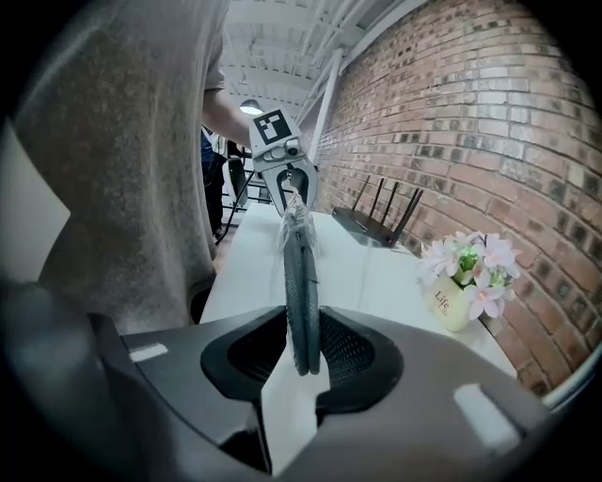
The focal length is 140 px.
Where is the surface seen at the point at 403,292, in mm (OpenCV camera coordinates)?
(218, 123, 264)

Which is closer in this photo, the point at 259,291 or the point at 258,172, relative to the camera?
the point at 259,291

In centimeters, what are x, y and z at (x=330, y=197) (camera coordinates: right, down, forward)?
(24.8, -36.6, 128.7)

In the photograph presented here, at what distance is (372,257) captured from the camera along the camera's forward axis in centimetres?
37.1

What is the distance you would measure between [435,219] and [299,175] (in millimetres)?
488

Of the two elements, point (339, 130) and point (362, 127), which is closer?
point (362, 127)

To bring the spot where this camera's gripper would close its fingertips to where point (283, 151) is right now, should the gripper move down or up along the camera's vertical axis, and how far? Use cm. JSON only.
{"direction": "up", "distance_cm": 20.6}

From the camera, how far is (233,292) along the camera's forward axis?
0.188 meters

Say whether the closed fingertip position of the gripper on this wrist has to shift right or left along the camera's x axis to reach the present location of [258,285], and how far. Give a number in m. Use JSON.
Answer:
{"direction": "left", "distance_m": 0.065}

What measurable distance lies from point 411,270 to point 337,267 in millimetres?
254

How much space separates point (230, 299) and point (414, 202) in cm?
51.6

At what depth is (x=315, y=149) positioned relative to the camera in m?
1.486

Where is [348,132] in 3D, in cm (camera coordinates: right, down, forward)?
(38.6, -90.6, 104.4)

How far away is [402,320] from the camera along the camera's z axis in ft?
0.648

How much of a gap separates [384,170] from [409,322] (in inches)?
28.29

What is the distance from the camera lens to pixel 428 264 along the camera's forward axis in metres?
0.224

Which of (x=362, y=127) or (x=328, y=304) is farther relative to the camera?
(x=362, y=127)

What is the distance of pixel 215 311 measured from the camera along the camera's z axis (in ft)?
0.508

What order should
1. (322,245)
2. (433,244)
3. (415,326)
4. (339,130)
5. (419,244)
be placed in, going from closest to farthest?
1. (415,326)
2. (433,244)
3. (322,245)
4. (419,244)
5. (339,130)

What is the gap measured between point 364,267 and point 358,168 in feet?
2.670

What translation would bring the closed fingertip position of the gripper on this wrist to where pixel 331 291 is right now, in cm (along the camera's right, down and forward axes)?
(5.5, 4.2, 12.8)

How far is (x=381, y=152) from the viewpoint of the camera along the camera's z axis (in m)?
0.675

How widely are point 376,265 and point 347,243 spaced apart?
10.8cm

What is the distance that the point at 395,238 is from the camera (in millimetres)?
422

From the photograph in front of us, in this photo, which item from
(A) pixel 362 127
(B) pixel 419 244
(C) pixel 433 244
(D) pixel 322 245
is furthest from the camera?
(A) pixel 362 127

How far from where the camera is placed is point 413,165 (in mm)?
480

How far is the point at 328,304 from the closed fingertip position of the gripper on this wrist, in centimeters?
12.3
